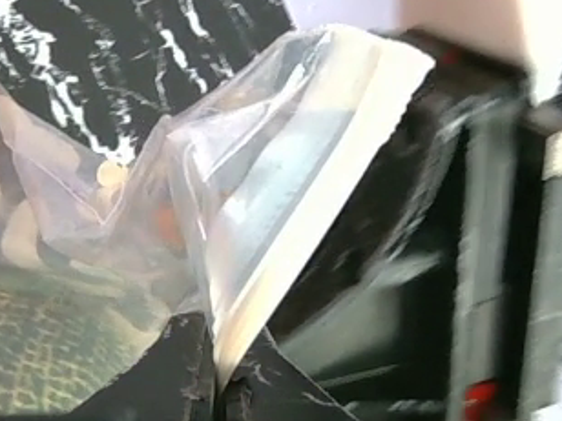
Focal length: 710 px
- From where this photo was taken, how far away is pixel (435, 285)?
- 6.5 inches.
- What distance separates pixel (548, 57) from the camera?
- 5.9 inches.
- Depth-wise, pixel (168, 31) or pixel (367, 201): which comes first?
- Pixel (367, 201).
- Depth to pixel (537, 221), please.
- 6.0 inches.
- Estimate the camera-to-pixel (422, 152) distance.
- 5.7 inches.
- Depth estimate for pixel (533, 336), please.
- 6.5 inches.
